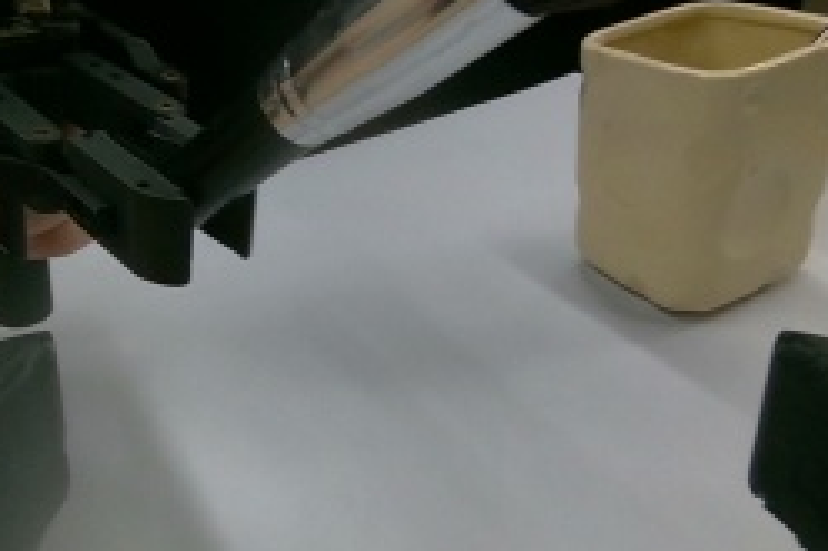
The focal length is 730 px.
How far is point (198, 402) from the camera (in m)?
0.317
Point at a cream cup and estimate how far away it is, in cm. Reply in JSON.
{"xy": [709, 155], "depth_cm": 26.7}
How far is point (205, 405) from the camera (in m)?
0.315
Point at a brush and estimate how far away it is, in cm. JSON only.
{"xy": [422, 11], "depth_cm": 10.2}
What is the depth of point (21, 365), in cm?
7.8
